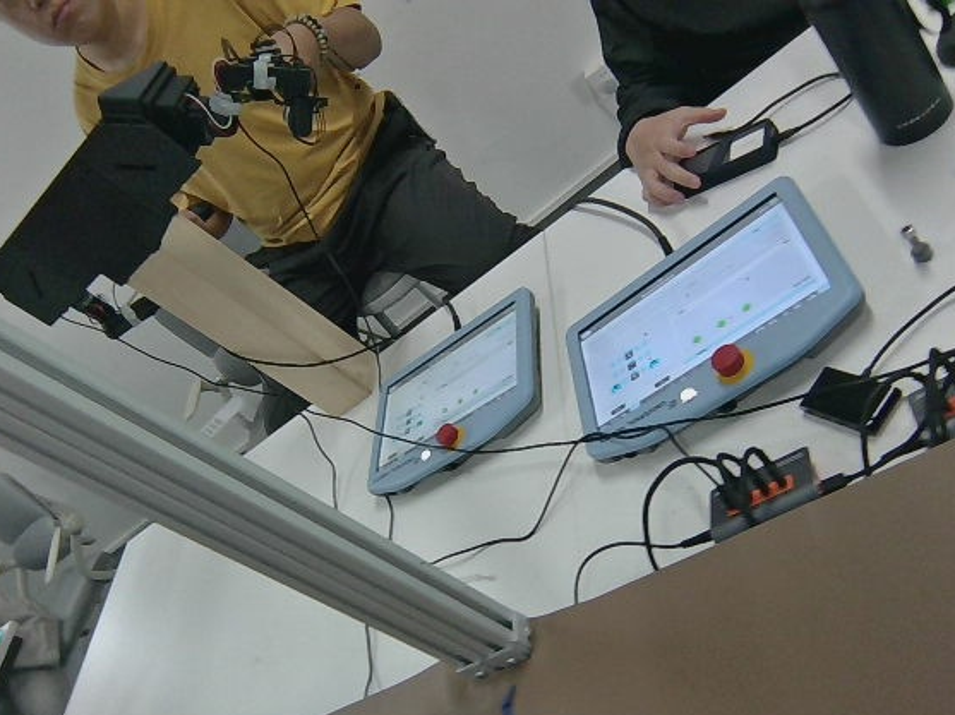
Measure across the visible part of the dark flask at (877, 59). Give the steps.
Real span ~ 7.5 cm
Opposite edges: (846, 79), (919, 34)
Apparent span = sqrt((919 - 846)**2 + (79 - 34)**2) = 86 px
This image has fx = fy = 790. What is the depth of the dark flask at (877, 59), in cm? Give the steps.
Distance = focal length * real span / apparent span = 790 * 7.5 / 86 = 68.9 cm
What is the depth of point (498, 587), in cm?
82.0
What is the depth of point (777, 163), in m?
0.90
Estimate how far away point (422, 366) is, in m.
1.12
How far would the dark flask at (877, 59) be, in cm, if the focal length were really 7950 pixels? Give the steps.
Distance = focal length * real span / apparent span = 7950 * 7.5 / 86 = 693.3 cm
